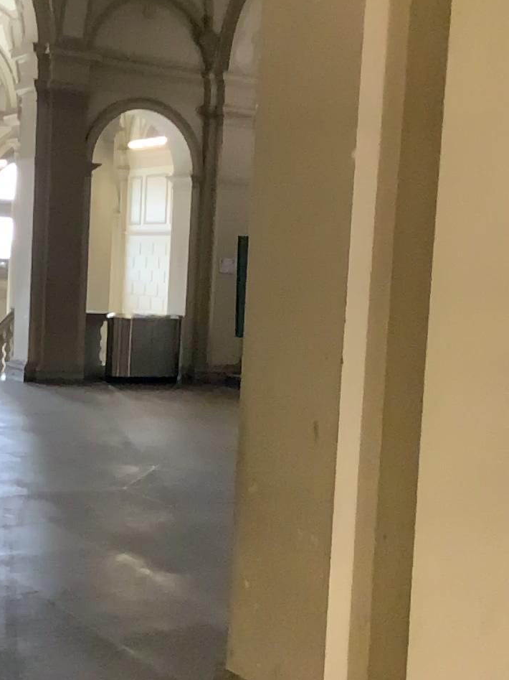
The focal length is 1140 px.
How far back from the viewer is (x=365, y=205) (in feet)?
12.2

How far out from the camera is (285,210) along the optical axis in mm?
3888

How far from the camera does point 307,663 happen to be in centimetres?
381

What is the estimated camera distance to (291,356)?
3.88 m

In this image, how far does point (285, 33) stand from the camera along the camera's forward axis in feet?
12.8

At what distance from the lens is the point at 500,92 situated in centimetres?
370

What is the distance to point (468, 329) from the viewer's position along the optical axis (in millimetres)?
3660

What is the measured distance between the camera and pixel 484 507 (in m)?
3.75
